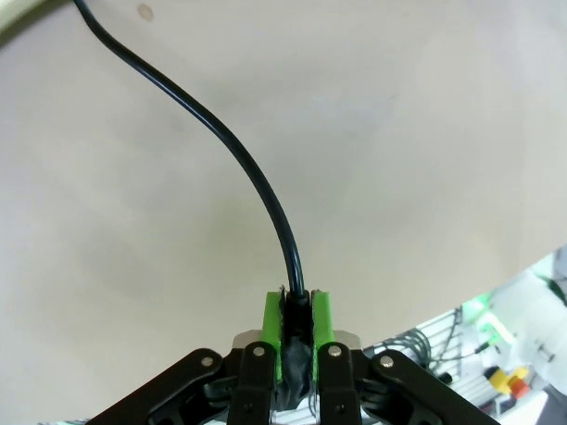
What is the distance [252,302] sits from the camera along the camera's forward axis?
0.951 ft

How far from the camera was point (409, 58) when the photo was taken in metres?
0.243

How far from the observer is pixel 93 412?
31.1 centimetres

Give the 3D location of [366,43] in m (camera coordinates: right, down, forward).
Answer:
(0.065, -0.133, 0.236)

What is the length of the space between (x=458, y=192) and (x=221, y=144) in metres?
0.215

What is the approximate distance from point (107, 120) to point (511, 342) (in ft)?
2.069

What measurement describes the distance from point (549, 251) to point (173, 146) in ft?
1.449

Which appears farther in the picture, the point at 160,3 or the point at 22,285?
the point at 22,285

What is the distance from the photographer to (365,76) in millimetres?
244

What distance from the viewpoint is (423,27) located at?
23.6 centimetres

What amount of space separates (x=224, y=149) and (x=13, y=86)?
0.650 feet

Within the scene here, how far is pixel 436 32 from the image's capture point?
23.8 centimetres

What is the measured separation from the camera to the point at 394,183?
0.900 feet

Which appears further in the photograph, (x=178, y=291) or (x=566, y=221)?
(x=566, y=221)

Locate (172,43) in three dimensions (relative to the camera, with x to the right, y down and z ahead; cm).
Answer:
(-8.1, -12.5, 21.8)

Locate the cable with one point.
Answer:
[228,139]

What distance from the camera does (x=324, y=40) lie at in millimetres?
232

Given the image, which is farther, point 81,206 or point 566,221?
point 566,221
